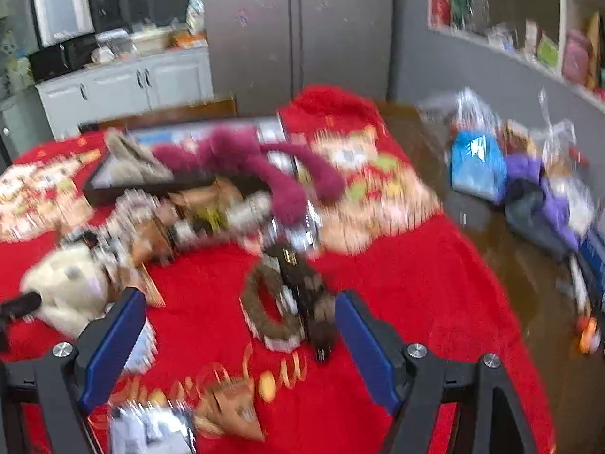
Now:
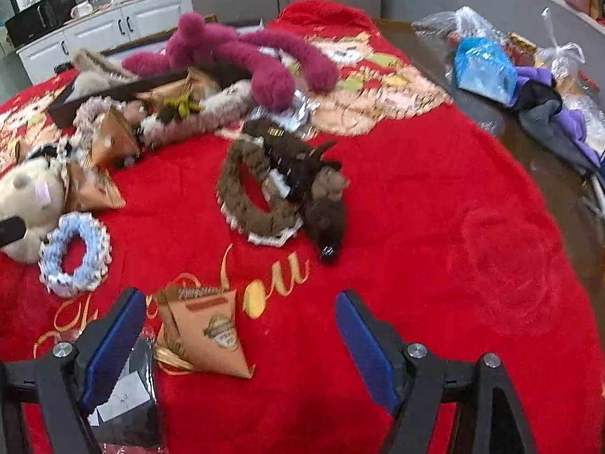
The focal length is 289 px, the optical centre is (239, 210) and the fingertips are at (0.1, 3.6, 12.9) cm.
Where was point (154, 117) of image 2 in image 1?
[188, 226]
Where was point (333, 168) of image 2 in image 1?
[332, 295]
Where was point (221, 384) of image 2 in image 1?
[243, 445]
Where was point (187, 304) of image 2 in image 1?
[225, 392]
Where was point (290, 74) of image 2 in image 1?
[303, 191]
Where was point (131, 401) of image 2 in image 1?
[175, 453]
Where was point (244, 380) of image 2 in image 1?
[260, 443]
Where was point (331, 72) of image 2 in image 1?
[338, 184]
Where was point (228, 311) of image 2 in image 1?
[250, 396]
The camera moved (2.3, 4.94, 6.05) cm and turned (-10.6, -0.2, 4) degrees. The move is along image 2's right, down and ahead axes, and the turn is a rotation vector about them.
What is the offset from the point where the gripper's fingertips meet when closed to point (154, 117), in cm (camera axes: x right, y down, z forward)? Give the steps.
Same point in image 1: (188, 226)
Lens distortion: too large to triangulate
Depth ≈ 25.1 cm
Right of the camera ≈ -7.9 cm
Down from the camera ≈ -8.7 cm
Offset = (right, down, depth) − fingertips = (-7.9, -8.7, 25.1) − (0.1, 3.6, 12.9) = (-8.0, -12.3, 12.2) cm
Is that point where the fingertips would close? no
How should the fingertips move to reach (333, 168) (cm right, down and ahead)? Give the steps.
Same point in image 1: (332, 295)
Lens distortion: too large to triangulate
Depth ≈ 17.1 cm
Right of the camera ≈ 5.9 cm
Down from the camera ≈ -2.6 cm
Offset = (right, down, depth) − fingertips = (5.9, -2.6, 17.1) − (0.1, 3.6, 12.9) = (5.8, -6.2, 4.2) cm
Is that point where the fingertips would close? no
